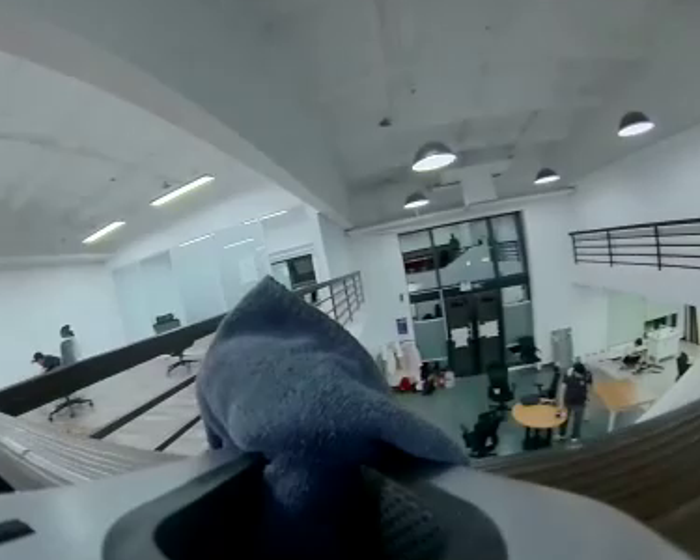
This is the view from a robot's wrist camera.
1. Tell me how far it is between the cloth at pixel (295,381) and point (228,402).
0.03 m.
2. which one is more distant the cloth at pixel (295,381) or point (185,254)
Point (185,254).
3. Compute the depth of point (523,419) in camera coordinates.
4.54 m.
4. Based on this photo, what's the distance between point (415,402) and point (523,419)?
3.11 m.
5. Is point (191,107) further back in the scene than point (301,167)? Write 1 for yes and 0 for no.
0
